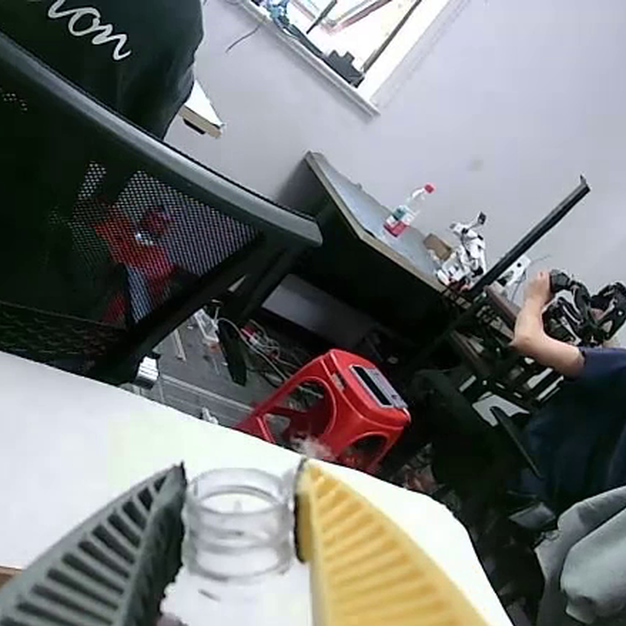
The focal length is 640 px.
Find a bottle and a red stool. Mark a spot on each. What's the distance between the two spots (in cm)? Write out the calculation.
Bottle: pixel (407, 213), depth ≈ 211.3 cm
Red stool: pixel (360, 407), depth ≈ 174.1 cm
Difference across the image ≈ 63.9 cm
Depth difference = 211.3 - 174.1 = 37.2 cm
Total distance = √(difference across the image² + depth difference²) = √(63.9² + 37.2²) = 73.9 cm
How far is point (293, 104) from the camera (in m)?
2.260
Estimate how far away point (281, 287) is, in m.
2.717
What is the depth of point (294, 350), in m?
2.712
